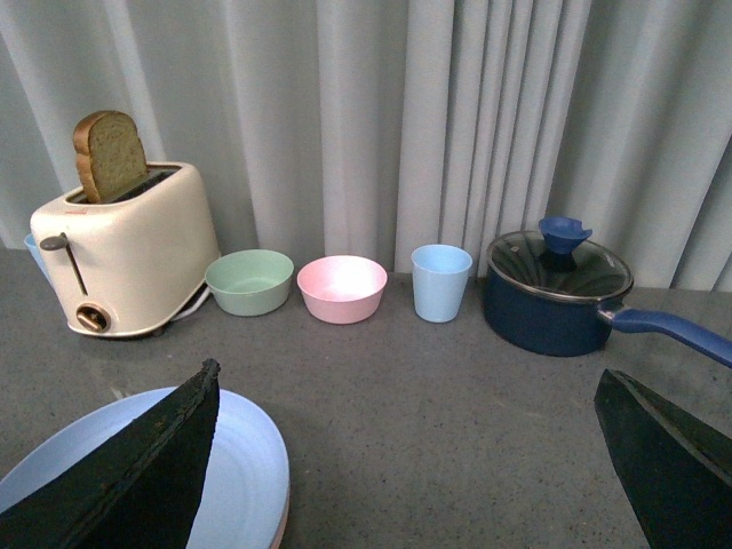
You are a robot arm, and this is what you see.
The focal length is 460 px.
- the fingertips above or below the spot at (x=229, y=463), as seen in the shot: above
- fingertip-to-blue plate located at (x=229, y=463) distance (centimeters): 33.5
